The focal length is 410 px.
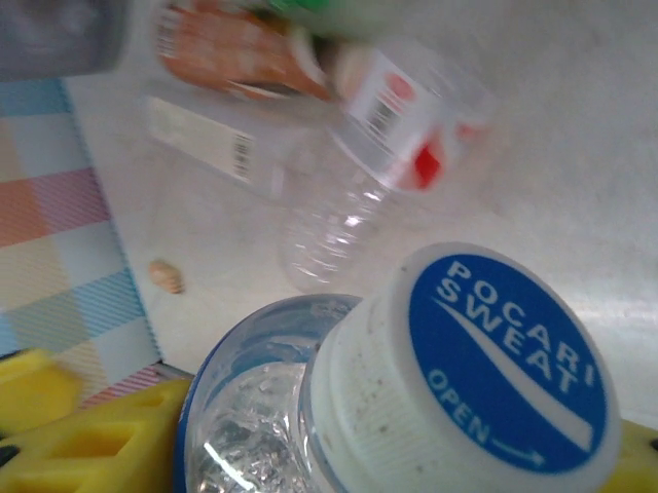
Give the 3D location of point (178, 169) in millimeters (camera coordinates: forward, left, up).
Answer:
(439, 159, 85)

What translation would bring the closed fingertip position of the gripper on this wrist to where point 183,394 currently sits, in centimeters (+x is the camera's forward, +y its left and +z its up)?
(-1.2, 3.0, 0.5)

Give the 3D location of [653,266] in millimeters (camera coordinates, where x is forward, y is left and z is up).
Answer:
(186, -153, -9)

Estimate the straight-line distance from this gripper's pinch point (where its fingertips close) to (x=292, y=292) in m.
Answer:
0.283

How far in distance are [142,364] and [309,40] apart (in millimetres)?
642

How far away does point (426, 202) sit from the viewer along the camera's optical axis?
254 millimetres

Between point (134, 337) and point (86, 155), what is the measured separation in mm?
311

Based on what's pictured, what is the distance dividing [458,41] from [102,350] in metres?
0.675

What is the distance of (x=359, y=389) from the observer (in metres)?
0.054

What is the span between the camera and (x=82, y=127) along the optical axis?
0.581 metres

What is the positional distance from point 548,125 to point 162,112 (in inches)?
10.54

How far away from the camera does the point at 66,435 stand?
69 mm

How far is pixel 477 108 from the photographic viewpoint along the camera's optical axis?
0.181 meters

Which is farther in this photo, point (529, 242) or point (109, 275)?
point (109, 275)

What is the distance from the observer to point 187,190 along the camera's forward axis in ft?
1.443

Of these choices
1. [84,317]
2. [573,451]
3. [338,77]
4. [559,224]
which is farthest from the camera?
[84,317]

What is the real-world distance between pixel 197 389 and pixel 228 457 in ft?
0.047

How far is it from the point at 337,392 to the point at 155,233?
52.4 centimetres

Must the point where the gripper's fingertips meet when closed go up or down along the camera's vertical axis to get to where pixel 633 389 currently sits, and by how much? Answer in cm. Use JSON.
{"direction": "down", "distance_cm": 3.9}

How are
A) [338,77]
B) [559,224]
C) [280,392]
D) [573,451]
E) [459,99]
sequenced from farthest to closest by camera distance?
[338,77] → [559,224] → [459,99] → [280,392] → [573,451]

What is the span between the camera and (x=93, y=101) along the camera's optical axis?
1.729ft

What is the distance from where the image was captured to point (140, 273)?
0.611m

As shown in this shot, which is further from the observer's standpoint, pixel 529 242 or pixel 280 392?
pixel 529 242

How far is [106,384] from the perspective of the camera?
2.144ft

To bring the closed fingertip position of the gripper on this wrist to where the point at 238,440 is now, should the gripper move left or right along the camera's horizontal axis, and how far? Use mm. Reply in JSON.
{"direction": "left", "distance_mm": 17}

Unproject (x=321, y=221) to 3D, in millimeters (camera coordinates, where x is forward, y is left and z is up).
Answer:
(235, 2, 15)

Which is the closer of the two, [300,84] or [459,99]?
[459,99]
